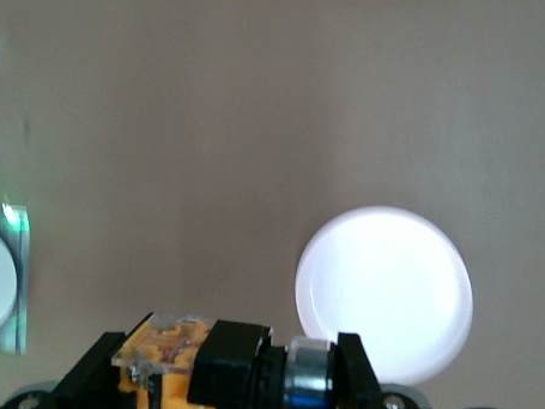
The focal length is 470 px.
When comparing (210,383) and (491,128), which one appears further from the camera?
(491,128)

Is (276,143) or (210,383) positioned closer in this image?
(210,383)

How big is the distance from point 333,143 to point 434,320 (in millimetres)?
223

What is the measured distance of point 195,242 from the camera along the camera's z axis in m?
0.57

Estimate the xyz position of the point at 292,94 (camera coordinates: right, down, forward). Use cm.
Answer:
(2.4, -12.9, 53.9)

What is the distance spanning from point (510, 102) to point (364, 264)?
0.23 m

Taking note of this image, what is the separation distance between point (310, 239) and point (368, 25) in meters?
0.25

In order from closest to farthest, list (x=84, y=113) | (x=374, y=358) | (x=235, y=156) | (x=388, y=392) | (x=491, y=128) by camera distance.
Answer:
(x=388, y=392) < (x=491, y=128) < (x=374, y=358) < (x=235, y=156) < (x=84, y=113)

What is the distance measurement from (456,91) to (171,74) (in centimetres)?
33.7

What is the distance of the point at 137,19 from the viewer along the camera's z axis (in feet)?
1.91

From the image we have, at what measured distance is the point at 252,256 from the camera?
1.830ft

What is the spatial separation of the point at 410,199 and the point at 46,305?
1.626 feet

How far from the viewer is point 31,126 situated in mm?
625

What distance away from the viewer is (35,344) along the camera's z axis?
0.64m

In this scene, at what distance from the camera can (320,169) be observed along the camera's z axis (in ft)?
1.76

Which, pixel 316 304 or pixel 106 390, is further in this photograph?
pixel 316 304

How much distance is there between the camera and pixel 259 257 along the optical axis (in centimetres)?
55.6

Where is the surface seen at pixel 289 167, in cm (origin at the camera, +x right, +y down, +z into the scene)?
(1.9, -4.4, 54.3)

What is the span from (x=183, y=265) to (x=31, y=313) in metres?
0.24

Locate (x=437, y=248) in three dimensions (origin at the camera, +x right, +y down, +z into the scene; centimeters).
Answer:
(17.6, 4.7, 50.0)

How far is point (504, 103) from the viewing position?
19.19 inches

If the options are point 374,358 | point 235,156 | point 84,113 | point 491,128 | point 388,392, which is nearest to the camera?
point 388,392

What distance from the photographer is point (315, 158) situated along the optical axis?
0.54 meters
